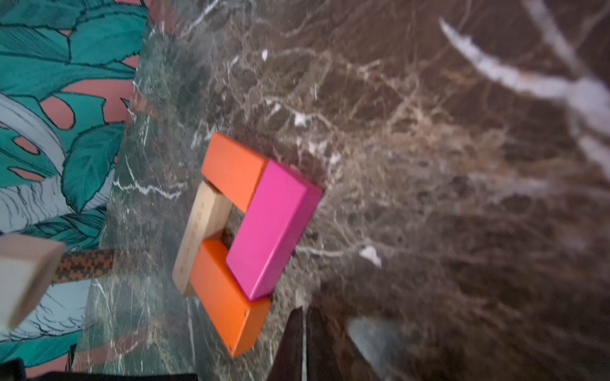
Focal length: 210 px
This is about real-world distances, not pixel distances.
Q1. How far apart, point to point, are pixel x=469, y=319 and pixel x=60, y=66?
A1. About 556 millimetres

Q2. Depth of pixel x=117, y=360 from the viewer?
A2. About 258 millimetres

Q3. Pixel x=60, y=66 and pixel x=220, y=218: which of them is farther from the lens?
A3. Pixel x=60, y=66

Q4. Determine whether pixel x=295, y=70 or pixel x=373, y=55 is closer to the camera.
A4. Pixel x=373, y=55

